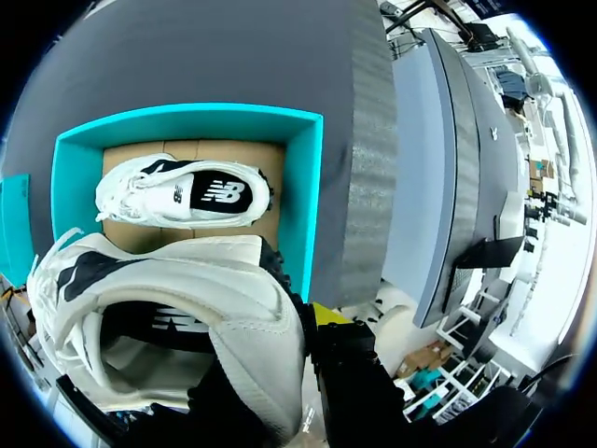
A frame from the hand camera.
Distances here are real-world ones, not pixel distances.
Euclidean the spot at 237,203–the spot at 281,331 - 8.6 inches
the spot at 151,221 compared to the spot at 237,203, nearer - the spot at 151,221
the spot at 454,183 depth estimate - 18.9 inches
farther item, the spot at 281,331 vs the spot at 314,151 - the spot at 314,151
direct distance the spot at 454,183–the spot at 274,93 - 23.5 inches
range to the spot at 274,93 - 11.2 inches
